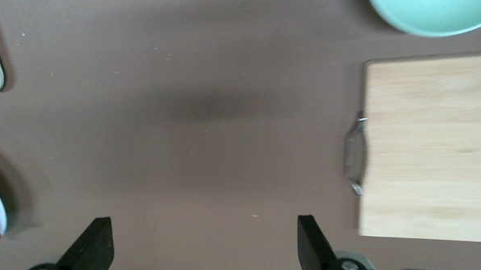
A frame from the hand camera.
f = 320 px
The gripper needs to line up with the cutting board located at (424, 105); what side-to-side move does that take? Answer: Estimate: 22.5 cm right.
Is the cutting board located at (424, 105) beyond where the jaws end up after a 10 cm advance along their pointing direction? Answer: yep
